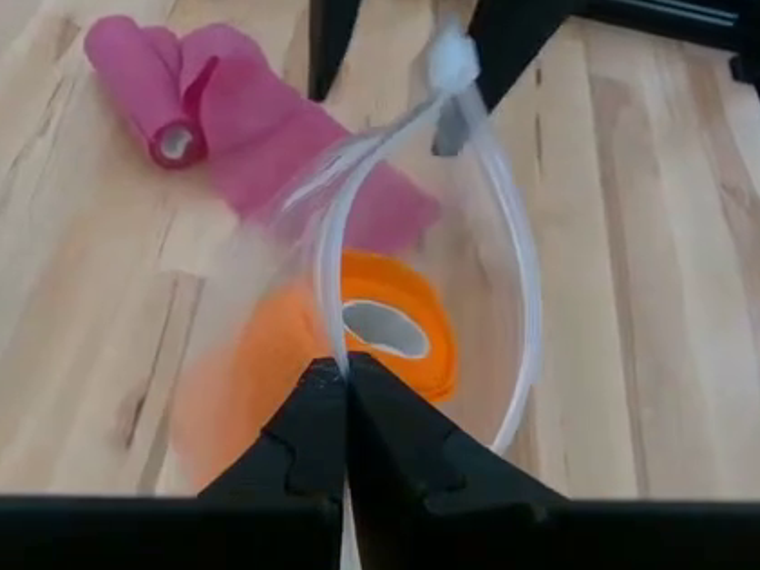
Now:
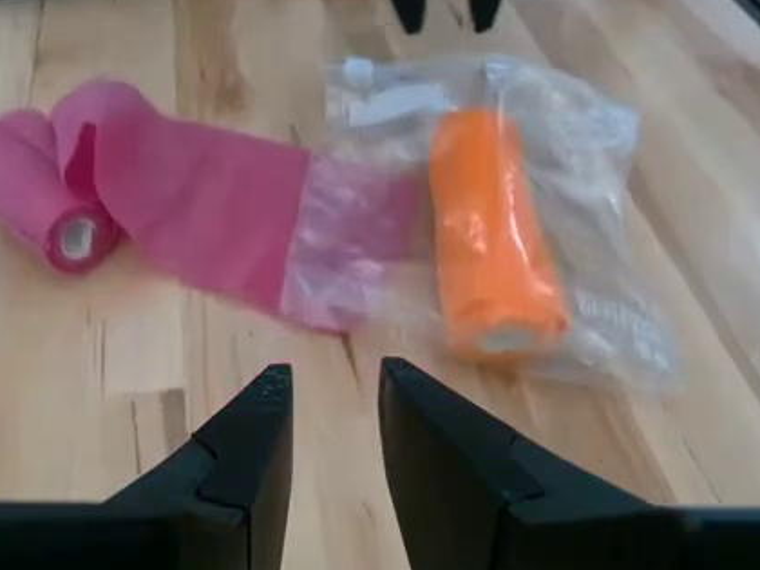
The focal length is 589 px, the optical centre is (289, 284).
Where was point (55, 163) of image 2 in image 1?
[177, 80]
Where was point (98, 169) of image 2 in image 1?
[206, 95]
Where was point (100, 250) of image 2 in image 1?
[188, 158]
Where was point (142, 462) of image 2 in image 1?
[169, 322]
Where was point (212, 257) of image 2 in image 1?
[270, 194]
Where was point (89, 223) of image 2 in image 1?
[188, 135]
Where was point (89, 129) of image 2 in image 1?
[213, 62]
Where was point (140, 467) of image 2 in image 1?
[166, 326]
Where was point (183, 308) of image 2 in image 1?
[235, 223]
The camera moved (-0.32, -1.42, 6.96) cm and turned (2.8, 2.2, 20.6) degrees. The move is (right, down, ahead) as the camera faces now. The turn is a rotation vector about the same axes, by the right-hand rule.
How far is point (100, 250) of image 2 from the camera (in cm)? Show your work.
Match in image 1: (188, 158)
Lens distortion: small
Without the rotation = (188, 158) rotated by (-2.8, -2.2, -20.6) degrees = (133, 234)
Disparity in x = 133 - 100 = 33 px
Pixels from centre = 133 - 289 = -156 px
Depth = (focal length × move right - pixels from centre × move ahead) / disparity = (589 × (-0.32) - (-156) × 6.96) / 33 = (-188.48 - (-1085.76)) / 33 = 897.28 / 33 = 27.2 cm
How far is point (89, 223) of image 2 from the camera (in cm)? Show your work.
Match in image 1: (188, 135)
Lens distortion: small
Without the rotation = (188, 135) rotated by (-2.8, -2.2, -20.6) degrees = (125, 212)
Disparity in x = 125 - 89 = 36 px
Pixels from centre = 125 - 289 = -164 px
Depth = (focal length × move right - pixels from centre × move ahead) / disparity = (589 × (-0.32) - (-164) × 6.96) / 36 = (-188.48 - (-1141.44)) / 36 = 952.96 / 36 = 26.5 cm
